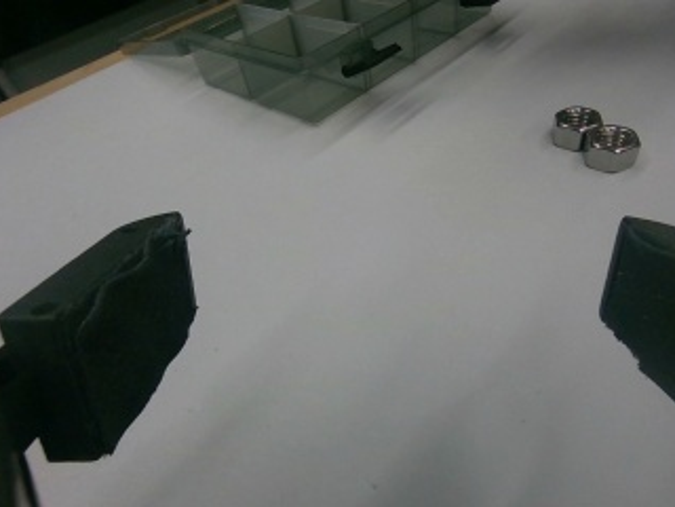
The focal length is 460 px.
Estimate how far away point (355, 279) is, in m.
0.185
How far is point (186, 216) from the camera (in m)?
0.232
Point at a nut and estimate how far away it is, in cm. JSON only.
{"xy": [576, 121], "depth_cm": 22.3}
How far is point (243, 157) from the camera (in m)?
0.264
